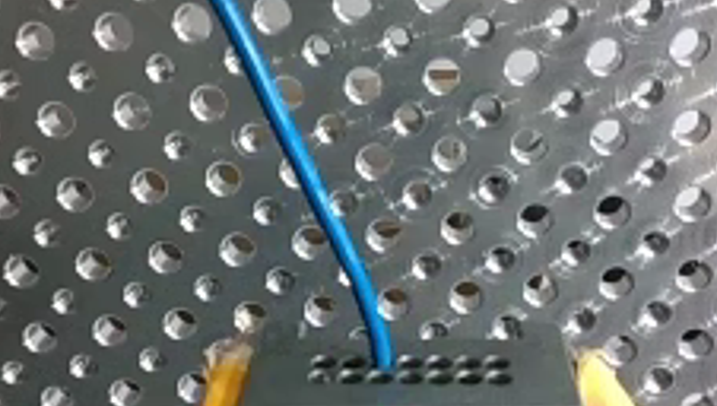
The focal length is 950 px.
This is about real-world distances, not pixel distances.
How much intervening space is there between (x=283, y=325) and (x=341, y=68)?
0.07 m

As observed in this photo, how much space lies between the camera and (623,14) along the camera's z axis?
23.2cm

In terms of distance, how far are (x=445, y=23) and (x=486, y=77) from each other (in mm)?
17

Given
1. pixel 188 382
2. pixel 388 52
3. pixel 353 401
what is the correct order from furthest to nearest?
pixel 188 382 > pixel 388 52 > pixel 353 401

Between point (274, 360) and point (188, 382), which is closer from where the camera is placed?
point (274, 360)

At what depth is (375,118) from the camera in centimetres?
24.5

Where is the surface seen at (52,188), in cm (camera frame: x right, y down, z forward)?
(-8.1, -0.4, 25.8)

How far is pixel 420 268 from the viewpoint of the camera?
10.17 inches

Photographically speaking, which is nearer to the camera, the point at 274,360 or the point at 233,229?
the point at 274,360

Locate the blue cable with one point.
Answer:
[274,118]

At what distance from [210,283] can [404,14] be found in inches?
3.59

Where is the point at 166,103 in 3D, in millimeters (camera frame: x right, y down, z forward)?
(-49, -25, 248)

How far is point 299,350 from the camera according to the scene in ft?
0.41

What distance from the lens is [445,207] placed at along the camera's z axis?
250 mm

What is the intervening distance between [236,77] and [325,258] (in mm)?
53

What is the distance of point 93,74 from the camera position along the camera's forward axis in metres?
0.25

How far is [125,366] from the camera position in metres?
0.27

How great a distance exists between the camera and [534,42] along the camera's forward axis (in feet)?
0.77
